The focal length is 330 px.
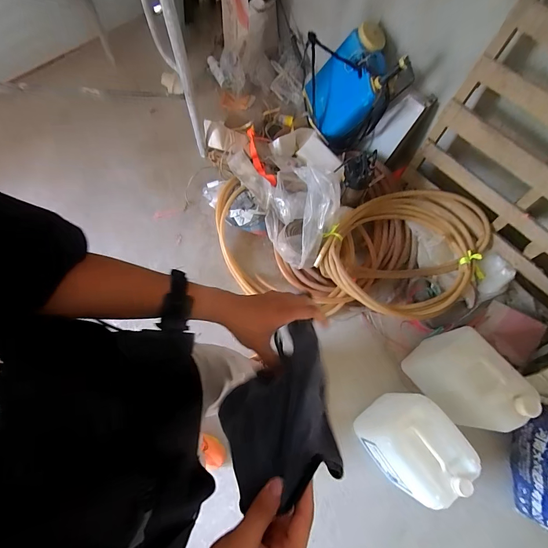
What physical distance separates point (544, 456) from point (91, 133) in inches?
94.40

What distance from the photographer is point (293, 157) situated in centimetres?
167.2

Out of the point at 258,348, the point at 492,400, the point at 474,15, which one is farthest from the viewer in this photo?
the point at 474,15

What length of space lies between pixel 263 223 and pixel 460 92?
0.923 m

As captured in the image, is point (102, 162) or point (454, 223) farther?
point (102, 162)

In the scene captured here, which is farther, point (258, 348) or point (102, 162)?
point (102, 162)

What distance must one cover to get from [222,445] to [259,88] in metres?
1.970

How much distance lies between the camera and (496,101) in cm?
133.0

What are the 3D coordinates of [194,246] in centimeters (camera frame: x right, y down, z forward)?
(-41.0, -14.2, 169.5)

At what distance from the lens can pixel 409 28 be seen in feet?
4.821

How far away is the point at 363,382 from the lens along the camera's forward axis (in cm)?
148.5

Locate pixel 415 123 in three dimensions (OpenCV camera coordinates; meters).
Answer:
(0.688, -0.735, 1.610)

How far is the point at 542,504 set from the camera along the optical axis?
46.06 inches

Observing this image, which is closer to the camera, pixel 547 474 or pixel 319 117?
pixel 547 474

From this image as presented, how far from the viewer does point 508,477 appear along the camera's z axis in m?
1.347

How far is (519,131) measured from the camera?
4.285ft

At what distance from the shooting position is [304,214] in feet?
4.685

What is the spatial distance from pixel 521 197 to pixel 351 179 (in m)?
0.677

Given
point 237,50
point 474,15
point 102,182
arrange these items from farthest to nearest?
point 237,50
point 102,182
point 474,15

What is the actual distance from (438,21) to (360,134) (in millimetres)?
524

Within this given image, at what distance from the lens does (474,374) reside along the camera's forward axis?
1.135 metres

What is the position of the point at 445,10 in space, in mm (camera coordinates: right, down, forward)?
(710, -1097, 1375)

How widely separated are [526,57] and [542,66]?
6.5 centimetres
